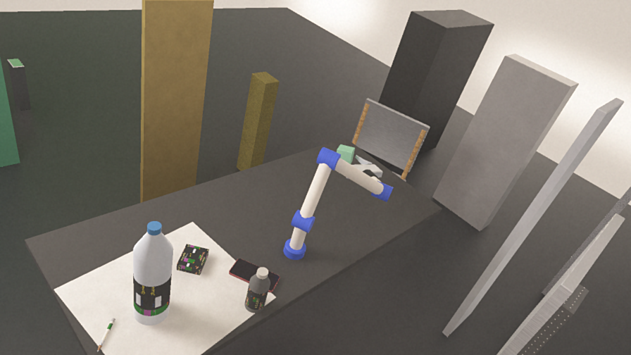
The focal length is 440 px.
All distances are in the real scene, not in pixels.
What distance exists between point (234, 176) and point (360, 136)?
1.295m

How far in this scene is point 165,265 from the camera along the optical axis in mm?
1007

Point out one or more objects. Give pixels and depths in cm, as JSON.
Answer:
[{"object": "bottle", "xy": [152, 276], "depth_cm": 100.6}, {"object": "cube", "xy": [346, 153], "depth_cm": 165.8}, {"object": "box", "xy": [192, 259], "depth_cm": 128.1}]

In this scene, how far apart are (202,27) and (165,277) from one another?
157.3cm

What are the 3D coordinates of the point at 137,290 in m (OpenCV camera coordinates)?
(-0.426, 0.271, 1.043)

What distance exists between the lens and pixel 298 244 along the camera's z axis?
139.1cm

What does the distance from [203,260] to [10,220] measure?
1.700 m

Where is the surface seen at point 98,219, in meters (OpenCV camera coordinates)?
(-0.673, 0.130, 1.355)

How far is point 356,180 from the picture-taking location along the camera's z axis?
54.35 inches

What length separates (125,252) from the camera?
50.34 inches

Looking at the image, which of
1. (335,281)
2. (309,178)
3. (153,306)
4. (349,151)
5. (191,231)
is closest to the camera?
(153,306)

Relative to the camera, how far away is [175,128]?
2.481 m

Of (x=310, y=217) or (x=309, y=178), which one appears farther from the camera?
(x=309, y=178)

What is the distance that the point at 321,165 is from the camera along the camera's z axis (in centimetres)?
131.5

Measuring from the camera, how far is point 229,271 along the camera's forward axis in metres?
1.304

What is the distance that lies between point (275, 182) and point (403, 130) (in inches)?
46.84

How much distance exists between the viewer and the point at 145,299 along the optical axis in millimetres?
1053

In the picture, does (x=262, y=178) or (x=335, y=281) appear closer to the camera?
(x=262, y=178)
